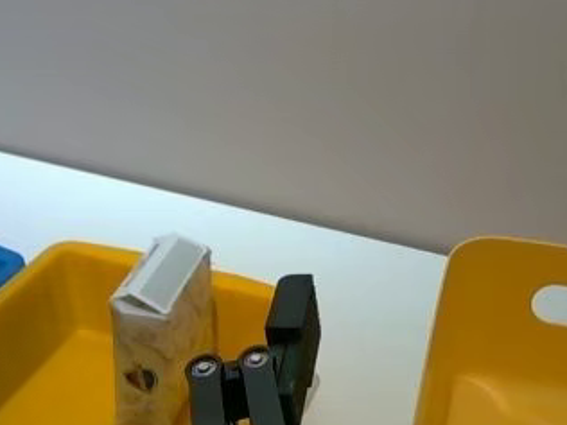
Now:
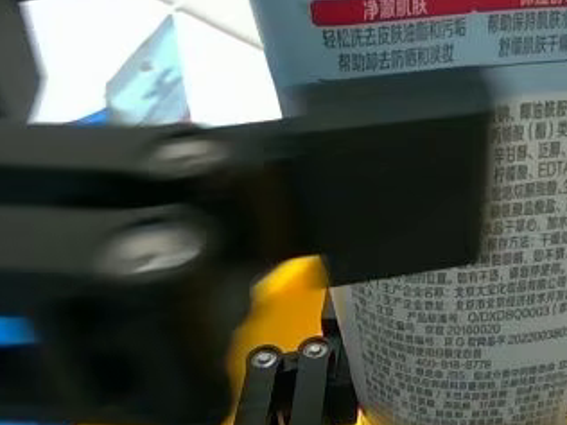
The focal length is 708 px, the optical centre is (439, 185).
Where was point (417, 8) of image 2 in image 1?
out of view
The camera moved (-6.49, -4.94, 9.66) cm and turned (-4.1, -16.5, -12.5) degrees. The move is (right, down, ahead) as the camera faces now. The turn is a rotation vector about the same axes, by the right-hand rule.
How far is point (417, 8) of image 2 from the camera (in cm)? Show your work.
Match in image 1: out of view, so can't triangulate
Depth by eye ≈ 7.4 cm
